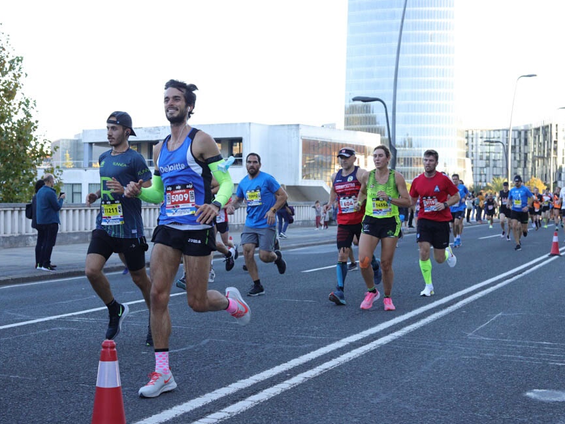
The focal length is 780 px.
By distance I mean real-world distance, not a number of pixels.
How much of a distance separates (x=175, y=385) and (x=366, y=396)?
1246 mm

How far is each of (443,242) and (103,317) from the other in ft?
16.2

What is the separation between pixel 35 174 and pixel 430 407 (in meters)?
21.8

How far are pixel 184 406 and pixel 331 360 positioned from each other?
1732mm

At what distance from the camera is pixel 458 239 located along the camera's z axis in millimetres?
22292

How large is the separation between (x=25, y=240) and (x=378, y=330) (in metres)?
14.5

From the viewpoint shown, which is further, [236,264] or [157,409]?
[236,264]

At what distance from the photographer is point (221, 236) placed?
46.7 ft

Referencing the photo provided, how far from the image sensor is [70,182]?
76715mm

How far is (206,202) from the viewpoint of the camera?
17.9ft

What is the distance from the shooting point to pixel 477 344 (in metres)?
6.94

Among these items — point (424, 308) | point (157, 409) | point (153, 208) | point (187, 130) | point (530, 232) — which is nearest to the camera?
point (157, 409)

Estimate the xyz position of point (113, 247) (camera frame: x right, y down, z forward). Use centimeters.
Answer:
(-153, 32, 699)

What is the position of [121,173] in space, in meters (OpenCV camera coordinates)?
(-1.46, -0.35, 7.04)

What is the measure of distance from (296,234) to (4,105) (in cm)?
1244

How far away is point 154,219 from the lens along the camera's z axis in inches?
1033

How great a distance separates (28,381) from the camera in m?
5.35

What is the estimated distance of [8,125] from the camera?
23582 mm

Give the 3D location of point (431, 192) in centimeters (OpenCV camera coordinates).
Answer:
(209, -28, 1094)

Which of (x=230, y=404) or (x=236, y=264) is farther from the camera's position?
(x=236, y=264)

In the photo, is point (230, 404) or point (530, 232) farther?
point (530, 232)

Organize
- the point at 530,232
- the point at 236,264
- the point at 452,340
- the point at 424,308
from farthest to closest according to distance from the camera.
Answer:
the point at 530,232, the point at 236,264, the point at 424,308, the point at 452,340

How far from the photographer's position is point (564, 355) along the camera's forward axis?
21.5ft
